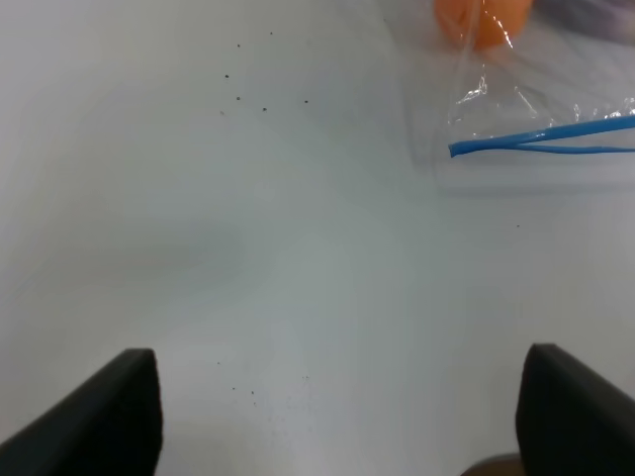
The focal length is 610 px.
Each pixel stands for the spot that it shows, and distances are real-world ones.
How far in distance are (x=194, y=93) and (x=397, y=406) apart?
0.311 meters

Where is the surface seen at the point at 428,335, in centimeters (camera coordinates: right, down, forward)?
(6.9, 6.0, 38.2)

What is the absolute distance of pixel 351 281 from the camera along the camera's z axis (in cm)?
40.7

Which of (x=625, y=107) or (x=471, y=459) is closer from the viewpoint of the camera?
(x=471, y=459)

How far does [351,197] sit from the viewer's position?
1.484ft

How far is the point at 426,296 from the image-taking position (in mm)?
399

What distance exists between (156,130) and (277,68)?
0.121m

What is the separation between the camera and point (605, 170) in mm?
468

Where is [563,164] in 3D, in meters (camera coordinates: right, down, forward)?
(0.188, -0.056, 0.472)

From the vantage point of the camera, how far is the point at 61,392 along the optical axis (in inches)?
14.20

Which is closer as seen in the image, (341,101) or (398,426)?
(398,426)

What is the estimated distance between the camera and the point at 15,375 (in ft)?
1.206

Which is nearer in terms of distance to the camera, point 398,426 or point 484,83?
point 398,426

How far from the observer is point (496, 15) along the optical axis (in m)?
0.521

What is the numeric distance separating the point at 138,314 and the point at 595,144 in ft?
1.184

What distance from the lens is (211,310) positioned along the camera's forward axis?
0.394 m

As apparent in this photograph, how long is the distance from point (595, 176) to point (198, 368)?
12.56 inches

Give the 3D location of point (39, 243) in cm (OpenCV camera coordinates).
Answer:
(-19.2, 0.3, 42.9)

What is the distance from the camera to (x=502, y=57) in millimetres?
536

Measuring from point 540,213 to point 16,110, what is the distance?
41.8 cm

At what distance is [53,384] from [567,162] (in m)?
0.390
